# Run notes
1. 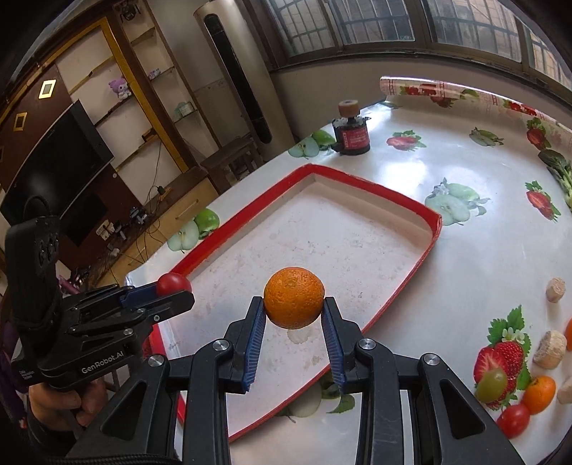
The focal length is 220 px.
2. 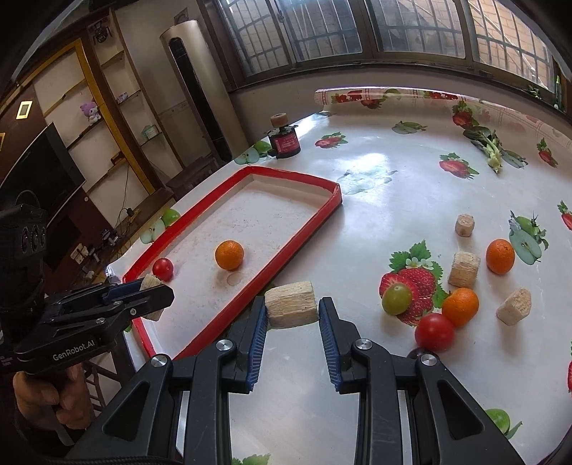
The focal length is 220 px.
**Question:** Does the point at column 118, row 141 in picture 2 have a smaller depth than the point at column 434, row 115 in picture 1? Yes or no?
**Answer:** no

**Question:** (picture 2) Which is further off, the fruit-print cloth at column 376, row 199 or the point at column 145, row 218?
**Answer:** point at column 145, row 218

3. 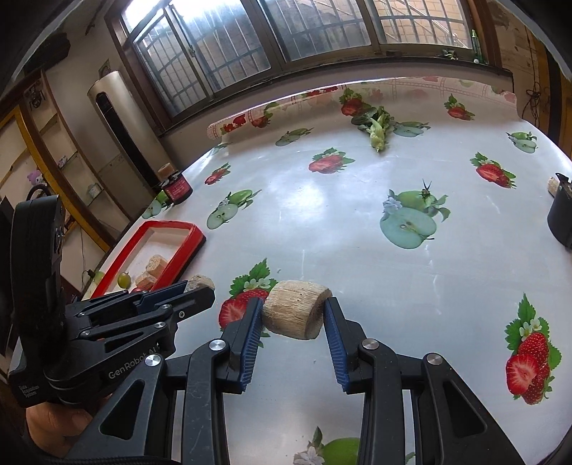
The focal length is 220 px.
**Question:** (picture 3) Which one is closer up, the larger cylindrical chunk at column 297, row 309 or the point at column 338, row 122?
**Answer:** larger cylindrical chunk at column 297, row 309

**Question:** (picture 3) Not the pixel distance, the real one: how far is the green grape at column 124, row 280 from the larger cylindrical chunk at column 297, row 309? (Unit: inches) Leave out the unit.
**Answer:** 13.5

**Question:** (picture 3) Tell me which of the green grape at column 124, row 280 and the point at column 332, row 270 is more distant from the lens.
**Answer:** green grape at column 124, row 280

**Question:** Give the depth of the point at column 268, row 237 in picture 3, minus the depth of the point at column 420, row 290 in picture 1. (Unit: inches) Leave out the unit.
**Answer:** 3.8

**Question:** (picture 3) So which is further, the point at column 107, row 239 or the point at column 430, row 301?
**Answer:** point at column 107, row 239

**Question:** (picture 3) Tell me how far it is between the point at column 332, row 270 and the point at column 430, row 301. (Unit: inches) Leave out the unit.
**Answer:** 3.7

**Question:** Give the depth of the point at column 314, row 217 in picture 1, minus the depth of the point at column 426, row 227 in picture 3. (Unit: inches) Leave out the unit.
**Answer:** 3.1

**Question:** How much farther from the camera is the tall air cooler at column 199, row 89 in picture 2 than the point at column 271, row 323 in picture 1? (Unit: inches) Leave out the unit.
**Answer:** 50.8

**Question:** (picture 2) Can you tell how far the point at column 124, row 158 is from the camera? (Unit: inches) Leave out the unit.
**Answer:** 59.8

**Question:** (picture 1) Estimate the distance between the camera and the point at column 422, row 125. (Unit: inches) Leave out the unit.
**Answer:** 14.1

